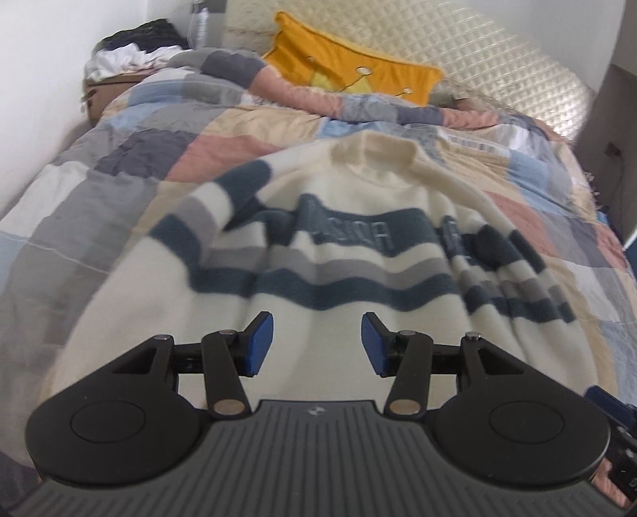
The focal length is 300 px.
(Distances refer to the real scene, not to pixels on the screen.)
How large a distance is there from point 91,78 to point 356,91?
0.999m

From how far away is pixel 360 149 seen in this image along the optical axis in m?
0.526

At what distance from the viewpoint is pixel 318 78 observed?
867 mm

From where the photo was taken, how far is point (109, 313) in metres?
0.215

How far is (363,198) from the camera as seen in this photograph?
0.487 metres

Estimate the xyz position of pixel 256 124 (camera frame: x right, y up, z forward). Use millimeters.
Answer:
(-140, 280, 619)

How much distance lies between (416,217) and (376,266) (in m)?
0.126

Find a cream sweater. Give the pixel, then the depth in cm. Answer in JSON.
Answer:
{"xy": [318, 314], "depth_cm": 30.2}

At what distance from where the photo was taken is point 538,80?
93.0 centimetres

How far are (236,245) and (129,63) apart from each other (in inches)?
39.42

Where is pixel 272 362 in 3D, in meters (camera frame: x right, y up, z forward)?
(-0.043, -0.100, 0.254)

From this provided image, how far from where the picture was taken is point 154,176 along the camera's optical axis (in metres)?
0.432

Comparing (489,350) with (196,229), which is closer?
(489,350)

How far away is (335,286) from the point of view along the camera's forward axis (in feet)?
1.089

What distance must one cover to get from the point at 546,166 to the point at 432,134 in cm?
44.0

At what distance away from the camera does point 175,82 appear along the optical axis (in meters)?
0.629

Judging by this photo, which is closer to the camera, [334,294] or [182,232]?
[182,232]

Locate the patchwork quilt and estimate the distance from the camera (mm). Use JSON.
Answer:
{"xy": [119, 207], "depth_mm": 367}

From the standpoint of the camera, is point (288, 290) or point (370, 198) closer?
point (288, 290)
